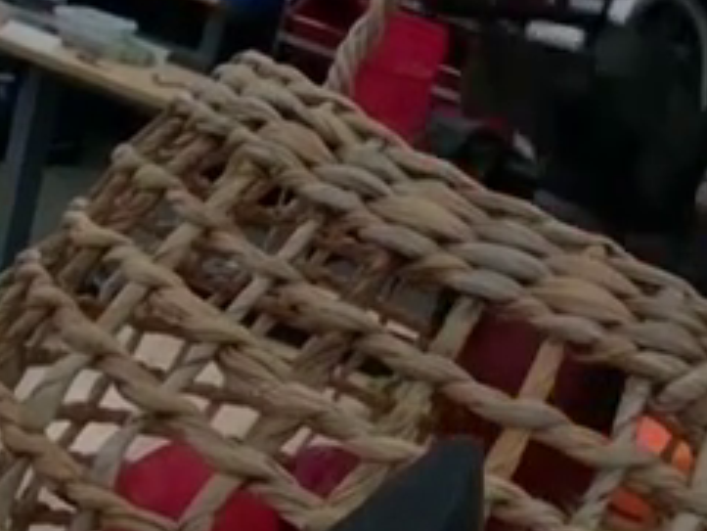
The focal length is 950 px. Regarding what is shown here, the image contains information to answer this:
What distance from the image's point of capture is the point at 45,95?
2992 millimetres

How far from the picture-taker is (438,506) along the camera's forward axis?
0.083 m

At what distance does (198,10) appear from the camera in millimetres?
4155

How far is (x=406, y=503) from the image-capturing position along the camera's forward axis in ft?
0.277

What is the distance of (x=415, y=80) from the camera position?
7.331 ft

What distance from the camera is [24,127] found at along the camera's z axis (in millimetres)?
3016
